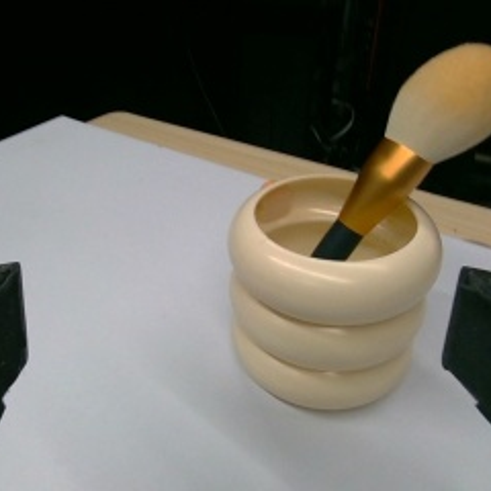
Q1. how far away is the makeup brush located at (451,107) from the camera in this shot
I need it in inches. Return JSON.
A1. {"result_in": 7.5}

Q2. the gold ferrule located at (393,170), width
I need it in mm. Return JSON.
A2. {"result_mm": 23}

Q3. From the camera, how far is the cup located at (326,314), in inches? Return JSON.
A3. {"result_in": 7.6}

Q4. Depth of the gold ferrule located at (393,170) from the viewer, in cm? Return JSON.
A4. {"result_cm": 20.9}

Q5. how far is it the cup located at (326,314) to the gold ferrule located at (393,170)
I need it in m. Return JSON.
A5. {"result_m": 0.076}

